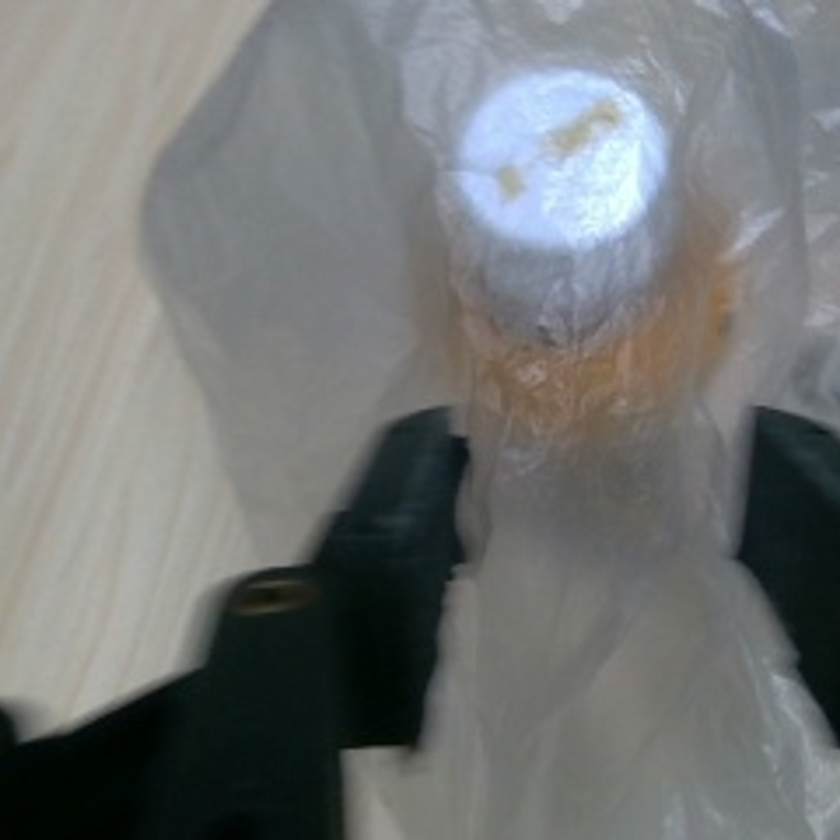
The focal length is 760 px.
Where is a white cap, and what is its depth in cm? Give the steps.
Position in the image: (565, 145)
Edges: (556, 70), (572, 339)
Size in the image = sqrt((572 - 556)**2 + (339 - 70)**2) = 269 px
Real size ~ 3.9 cm
Depth = focal length * real size / size in the image = 760 * 3.9 / 269 = 11.0 cm
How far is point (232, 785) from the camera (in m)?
0.048
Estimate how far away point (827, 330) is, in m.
0.260
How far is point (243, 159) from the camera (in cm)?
29.9
